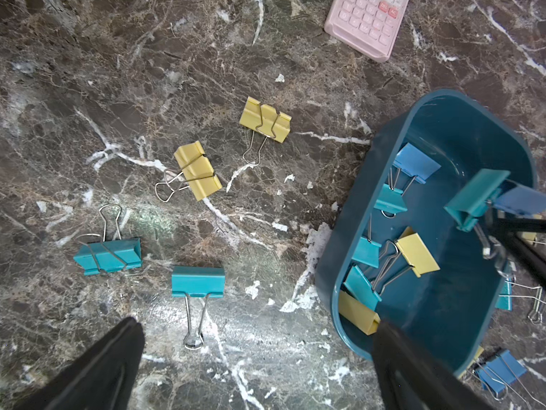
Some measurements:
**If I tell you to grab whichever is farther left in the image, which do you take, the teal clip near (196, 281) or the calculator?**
The teal clip

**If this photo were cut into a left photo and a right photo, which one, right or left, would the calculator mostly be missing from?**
Left

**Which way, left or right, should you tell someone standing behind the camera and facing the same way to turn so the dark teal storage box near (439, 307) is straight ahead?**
Right

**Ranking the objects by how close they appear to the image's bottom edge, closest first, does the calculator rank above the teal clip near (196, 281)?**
No

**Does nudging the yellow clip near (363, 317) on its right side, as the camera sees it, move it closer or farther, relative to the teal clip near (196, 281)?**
Closer

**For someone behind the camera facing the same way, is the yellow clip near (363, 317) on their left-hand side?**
No

